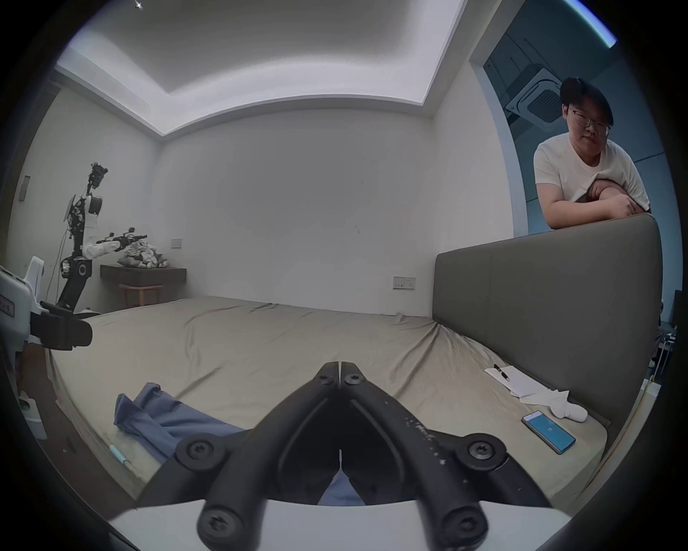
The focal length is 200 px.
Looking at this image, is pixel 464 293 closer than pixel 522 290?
No

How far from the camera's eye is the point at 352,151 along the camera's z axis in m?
1.524

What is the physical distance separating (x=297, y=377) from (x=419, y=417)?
0.359 m

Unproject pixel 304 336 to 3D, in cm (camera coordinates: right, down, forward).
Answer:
(-19.0, 28.7, 92.8)

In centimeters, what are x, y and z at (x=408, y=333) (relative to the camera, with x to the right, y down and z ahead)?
(35.2, 31.6, 104.9)

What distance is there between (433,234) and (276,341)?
1373 millimetres

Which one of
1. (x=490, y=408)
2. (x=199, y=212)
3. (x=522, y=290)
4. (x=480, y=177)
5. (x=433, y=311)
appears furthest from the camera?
(x=199, y=212)

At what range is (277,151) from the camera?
5.061ft

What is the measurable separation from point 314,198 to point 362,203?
38.2 centimetres

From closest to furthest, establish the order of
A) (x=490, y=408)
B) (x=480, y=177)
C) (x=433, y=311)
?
1. (x=490, y=408)
2. (x=480, y=177)
3. (x=433, y=311)

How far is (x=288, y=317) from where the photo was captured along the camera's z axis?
4.033ft

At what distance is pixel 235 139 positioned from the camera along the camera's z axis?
155.0 cm

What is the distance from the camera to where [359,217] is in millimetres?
1538

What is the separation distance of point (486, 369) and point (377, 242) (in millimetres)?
1163

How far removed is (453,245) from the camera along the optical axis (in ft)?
4.272

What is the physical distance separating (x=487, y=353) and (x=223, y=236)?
2024mm

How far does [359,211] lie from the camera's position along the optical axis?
1.536 meters

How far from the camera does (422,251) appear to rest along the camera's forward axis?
5.006 ft

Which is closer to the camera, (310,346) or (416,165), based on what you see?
(310,346)

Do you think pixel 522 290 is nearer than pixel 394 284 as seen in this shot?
Yes

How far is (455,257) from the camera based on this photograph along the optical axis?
3.777 ft

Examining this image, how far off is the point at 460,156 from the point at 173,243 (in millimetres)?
2673

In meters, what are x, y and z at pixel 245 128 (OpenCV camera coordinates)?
(-0.986, -1.478, 1.544)
